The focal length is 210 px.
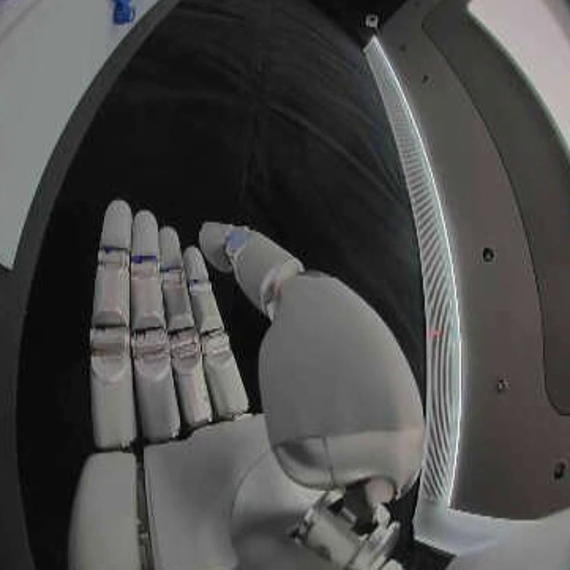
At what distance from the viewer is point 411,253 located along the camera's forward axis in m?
1.303

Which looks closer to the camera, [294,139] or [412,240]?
[294,139]

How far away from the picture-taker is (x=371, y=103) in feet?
5.232

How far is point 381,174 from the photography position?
1.311 metres

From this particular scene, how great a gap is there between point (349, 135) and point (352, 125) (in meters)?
0.133

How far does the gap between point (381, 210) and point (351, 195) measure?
27.0 centimetres

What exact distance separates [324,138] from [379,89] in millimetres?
1523

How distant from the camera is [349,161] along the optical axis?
3.659 feet

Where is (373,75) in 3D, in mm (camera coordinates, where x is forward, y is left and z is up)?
(1902, -1074, 1887)

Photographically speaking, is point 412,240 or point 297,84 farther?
point 412,240

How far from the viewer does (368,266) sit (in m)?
0.993

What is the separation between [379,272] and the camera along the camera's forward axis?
3.400ft

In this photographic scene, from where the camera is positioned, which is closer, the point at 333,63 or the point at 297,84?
the point at 297,84

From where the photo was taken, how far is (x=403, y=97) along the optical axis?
159.3cm

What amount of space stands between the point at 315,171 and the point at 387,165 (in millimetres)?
853

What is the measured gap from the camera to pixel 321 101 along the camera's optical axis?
3.668 feet

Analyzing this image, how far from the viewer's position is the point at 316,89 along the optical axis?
1.128 metres

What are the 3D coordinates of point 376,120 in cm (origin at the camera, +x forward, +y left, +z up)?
(153.7, -80.4, 109.7)

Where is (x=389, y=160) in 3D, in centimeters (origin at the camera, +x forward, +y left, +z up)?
(145.8, -82.1, 76.1)

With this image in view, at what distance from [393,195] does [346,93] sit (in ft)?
2.294

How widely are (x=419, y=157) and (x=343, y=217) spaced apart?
1.158m
